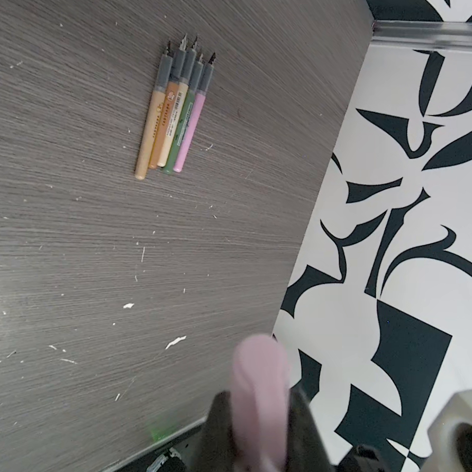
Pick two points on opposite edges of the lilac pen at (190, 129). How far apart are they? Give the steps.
True size ≈ 12.4 cm
Edges: (177, 171), (214, 53)
Size in the image = sqrt((214 - 177)^2 + (171 - 53)^2) = 124 px
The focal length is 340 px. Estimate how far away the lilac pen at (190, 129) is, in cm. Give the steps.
Distance = focal length * true size / size in the image = 340 * 12.4 / 124 = 34.0 cm
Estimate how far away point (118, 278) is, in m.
0.362
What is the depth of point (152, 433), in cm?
49.0
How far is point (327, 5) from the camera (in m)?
0.516
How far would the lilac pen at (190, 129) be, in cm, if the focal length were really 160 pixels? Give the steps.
Distance = focal length * true size / size in the image = 160 * 12.4 / 124 = 16.0 cm
